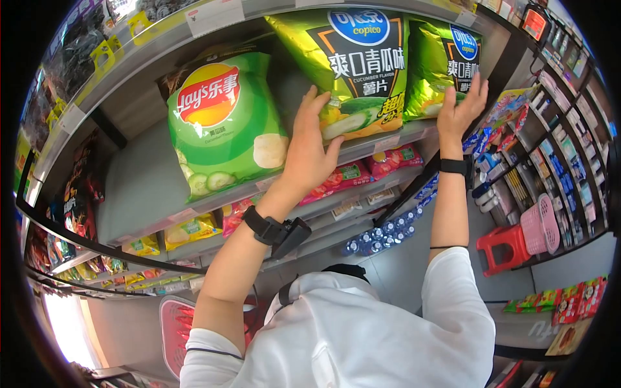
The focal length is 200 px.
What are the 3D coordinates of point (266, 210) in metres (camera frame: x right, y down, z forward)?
(-0.067, 0.031, 0.250)

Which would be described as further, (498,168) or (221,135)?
(498,168)

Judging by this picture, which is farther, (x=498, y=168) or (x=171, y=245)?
(x=498, y=168)

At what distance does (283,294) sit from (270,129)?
1.087 feet

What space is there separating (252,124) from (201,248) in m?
0.45

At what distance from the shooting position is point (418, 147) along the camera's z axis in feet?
1.94

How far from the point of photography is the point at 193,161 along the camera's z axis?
0.800 ft

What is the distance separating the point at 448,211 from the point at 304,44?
0.33 metres

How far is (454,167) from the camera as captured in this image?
0.30 meters

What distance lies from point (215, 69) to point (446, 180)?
402mm

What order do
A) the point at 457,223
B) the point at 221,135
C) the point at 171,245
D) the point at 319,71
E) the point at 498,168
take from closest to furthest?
the point at 319,71, the point at 221,135, the point at 457,223, the point at 171,245, the point at 498,168

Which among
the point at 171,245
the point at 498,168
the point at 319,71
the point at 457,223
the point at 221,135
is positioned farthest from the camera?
the point at 498,168

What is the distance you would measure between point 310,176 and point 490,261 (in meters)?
1.73

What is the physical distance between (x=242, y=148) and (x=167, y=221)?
0.20 m

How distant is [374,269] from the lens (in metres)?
1.27

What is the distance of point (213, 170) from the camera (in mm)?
247

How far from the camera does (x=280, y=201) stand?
25.2 centimetres

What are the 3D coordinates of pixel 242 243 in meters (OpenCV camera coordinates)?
(-0.099, 0.074, 0.241)

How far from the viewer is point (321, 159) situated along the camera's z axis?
0.25 meters

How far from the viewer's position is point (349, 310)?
23.6 centimetres

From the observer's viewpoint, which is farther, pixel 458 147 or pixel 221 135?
pixel 458 147

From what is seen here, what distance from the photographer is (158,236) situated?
48.8cm

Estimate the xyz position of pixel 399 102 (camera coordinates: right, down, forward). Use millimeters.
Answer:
(118, -123, 257)
